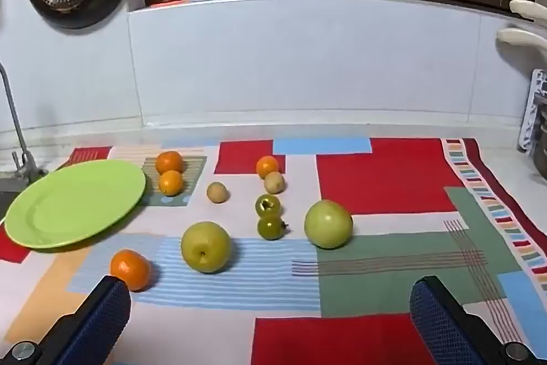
How wide is the pale green apple at (x=205, y=246) where the fingers would close on it? [mm]
Best guess: 49 mm.
I'd like to know the distance between the green plate at (x=77, y=201) and the pale green apple at (x=205, y=246). [mm]
It's about 254 mm.
Tell me which of the pale green apple at (x=205, y=246) and the green plate at (x=77, y=201) sits nearer to the lens.
It's the pale green apple.
